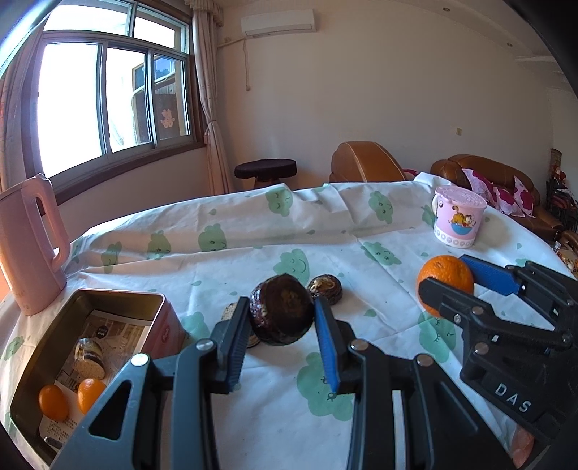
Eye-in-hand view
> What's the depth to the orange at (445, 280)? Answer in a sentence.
I'd estimate 0.111 meters.
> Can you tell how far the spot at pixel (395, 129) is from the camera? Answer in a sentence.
The camera is 1.952 meters from the spot at pixel (395, 129).
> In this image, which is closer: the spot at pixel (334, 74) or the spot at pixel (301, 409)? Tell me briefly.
Going with the spot at pixel (301, 409).
